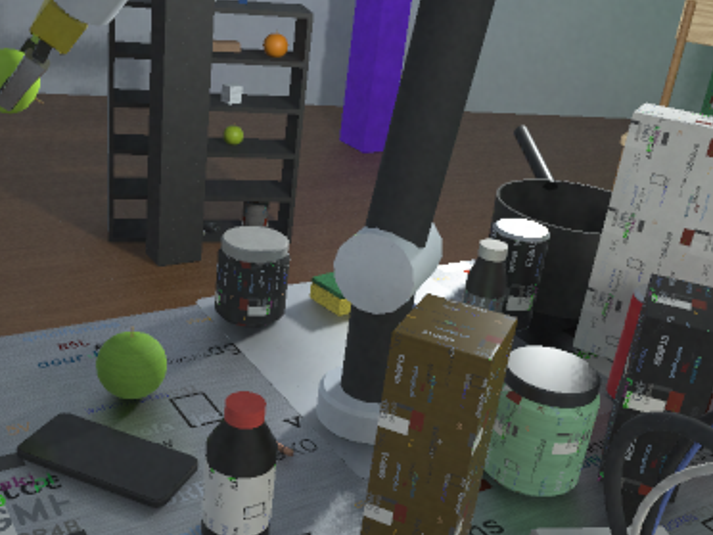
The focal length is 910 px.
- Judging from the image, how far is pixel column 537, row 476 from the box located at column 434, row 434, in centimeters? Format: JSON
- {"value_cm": 18.6}
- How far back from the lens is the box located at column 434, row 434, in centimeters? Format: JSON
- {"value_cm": 63.5}
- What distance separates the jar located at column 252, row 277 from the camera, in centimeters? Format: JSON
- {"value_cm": 98.2}
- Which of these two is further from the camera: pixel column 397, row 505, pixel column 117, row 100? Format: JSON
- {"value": "pixel column 117, row 100"}
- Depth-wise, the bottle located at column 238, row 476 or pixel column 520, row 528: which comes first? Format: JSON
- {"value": "bottle located at column 238, row 476"}
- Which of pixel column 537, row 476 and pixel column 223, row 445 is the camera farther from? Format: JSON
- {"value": "pixel column 537, row 476"}
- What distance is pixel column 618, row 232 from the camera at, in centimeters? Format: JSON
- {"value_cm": 100.4}
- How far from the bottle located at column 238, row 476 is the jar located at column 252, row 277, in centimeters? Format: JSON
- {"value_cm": 36.2}
